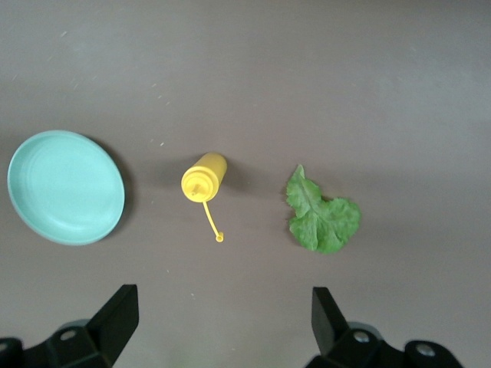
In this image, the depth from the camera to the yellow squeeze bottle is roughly 0.364 m.
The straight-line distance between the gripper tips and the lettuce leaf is 0.390 m.
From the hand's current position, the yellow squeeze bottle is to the left.
